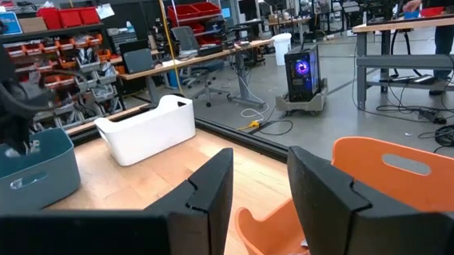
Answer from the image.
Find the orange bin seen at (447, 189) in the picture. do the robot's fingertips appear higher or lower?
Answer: higher
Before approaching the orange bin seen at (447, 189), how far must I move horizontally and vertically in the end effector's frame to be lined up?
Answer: right by 19.7 centimeters and down by 10.3 centimeters
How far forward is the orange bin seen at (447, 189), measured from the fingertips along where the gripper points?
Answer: 11.3 centimeters
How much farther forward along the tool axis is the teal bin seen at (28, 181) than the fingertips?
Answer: 23.9 centimeters
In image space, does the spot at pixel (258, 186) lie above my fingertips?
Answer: no
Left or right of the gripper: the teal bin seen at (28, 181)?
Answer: left
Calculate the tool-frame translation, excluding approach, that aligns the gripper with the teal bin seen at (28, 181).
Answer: left by 33.3 centimeters and down by 18.4 centimeters
